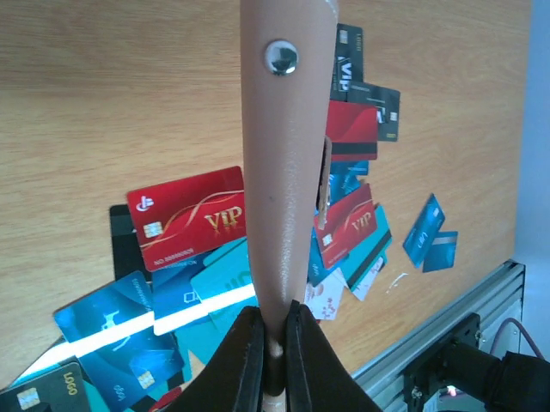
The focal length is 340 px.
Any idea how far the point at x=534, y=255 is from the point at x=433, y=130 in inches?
About 17.0 in
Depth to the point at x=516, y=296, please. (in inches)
About 26.1 in
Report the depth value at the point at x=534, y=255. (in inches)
About 25.4 in
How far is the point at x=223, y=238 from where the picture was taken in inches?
About 9.8 in
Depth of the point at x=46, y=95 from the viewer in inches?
About 7.1 in
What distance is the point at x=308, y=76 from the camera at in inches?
About 2.7 in
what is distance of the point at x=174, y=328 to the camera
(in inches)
About 9.4 in
